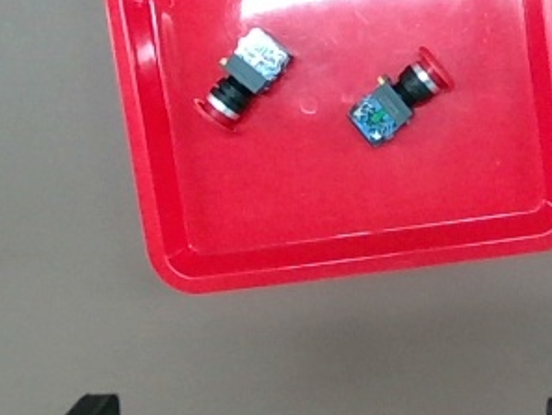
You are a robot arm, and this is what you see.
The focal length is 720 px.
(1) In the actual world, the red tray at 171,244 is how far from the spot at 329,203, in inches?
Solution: 5.0 inches
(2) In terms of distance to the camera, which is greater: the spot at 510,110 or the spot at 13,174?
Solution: The spot at 13,174
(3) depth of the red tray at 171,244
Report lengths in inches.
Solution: 23.0 inches
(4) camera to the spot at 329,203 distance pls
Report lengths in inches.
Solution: 22.5 inches
